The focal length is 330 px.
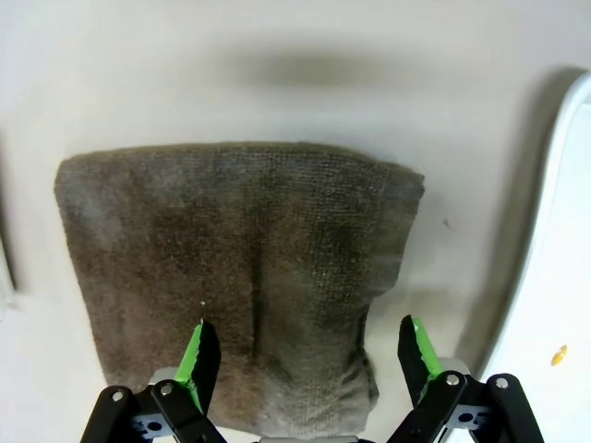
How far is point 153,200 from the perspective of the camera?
136 mm

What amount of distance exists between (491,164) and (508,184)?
14 mm

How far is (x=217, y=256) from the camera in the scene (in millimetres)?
141

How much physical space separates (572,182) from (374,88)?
0.378 ft

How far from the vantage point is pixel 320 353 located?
143 mm

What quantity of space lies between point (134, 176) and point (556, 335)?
25.3 cm

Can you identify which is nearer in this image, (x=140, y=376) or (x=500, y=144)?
(x=500, y=144)

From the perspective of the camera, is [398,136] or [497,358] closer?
[398,136]

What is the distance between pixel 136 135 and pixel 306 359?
12.6cm

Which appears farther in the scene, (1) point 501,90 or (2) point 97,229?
(2) point 97,229

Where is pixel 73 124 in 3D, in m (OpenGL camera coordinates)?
(-0.108, 0.050, -0.134)

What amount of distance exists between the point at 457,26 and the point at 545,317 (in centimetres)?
16.5

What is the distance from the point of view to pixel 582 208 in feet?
0.440

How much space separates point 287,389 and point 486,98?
0.164m

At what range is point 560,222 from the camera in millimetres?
137

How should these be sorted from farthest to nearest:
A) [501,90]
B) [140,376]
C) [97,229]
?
[140,376] → [97,229] → [501,90]

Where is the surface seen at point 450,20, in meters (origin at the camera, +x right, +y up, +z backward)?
(0.066, 0.088, -0.114)

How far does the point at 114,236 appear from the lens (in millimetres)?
143

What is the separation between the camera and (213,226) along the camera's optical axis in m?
0.137

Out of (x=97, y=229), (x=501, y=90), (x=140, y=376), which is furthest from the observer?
(x=140, y=376)

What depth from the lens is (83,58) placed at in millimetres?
124

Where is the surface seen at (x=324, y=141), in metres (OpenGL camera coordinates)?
(0.012, 0.035, -0.134)

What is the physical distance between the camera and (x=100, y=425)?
0.077 meters
